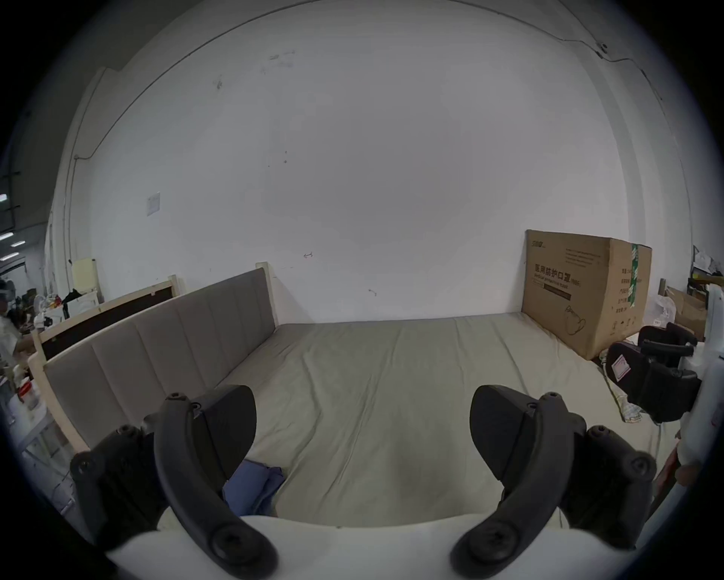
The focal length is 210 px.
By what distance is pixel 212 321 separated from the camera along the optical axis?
2.219ft

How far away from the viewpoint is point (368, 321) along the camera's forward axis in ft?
3.85

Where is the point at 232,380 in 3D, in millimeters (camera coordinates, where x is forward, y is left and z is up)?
(679, 498, -342)

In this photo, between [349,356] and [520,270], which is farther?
[520,270]

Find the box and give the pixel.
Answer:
(579, 291)

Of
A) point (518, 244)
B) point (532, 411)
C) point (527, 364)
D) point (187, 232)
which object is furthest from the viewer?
point (187, 232)

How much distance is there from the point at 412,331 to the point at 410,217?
1.861 feet

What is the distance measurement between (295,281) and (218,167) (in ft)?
3.02

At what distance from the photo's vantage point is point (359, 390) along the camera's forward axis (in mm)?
629

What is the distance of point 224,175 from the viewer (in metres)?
1.03

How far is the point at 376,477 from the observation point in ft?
1.10

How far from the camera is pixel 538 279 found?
3.007 ft

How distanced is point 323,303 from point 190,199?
3.922 feet

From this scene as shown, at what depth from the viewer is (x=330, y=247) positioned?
1104 millimetres

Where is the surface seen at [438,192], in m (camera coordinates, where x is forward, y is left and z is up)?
(0.980, -0.389, 0.502)

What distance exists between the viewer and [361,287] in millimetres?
1147

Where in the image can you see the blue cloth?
[255,486]

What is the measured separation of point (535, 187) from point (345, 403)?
145.3cm

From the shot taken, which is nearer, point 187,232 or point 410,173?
point 410,173
